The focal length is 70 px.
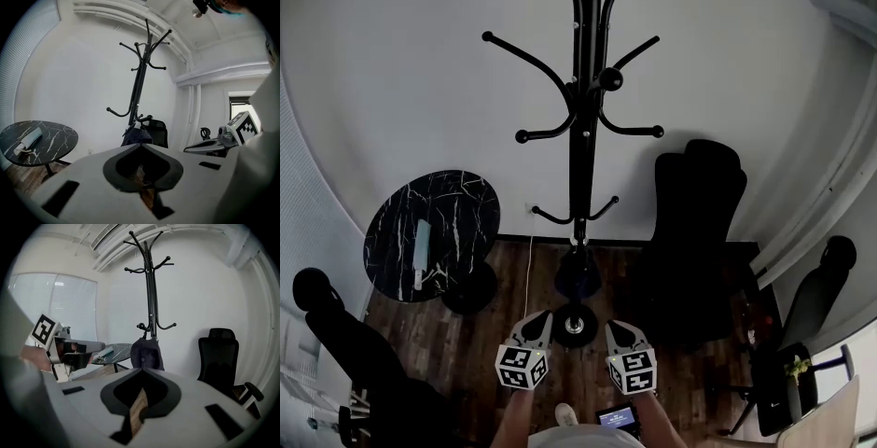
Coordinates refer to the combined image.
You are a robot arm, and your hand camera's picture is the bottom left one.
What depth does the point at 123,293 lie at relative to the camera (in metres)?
1.224

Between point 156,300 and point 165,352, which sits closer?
point 156,300

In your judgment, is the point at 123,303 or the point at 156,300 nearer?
the point at 156,300

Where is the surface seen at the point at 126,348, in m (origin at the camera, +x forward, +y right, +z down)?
(1.015, -0.222, 0.213)

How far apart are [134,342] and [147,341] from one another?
39.45 inches

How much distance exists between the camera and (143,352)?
0.260 meters

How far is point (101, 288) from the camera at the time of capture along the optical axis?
146.6 cm

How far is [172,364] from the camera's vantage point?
2.941ft

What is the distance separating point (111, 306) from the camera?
145.7 cm

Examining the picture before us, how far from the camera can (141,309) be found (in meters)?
1.053

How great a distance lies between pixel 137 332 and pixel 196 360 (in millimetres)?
1011

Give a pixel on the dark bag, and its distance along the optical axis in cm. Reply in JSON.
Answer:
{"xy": [148, 352], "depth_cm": 25.4}

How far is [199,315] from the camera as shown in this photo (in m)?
0.630

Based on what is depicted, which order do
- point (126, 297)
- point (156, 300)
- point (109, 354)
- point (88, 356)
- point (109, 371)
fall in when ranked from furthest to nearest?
point (109, 371) > point (126, 297) > point (109, 354) > point (156, 300) > point (88, 356)

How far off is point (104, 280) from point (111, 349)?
6.588 ft

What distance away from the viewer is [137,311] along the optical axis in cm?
110.4

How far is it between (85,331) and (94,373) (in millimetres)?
1037

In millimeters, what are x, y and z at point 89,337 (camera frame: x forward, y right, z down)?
(1376, -1250, 62)
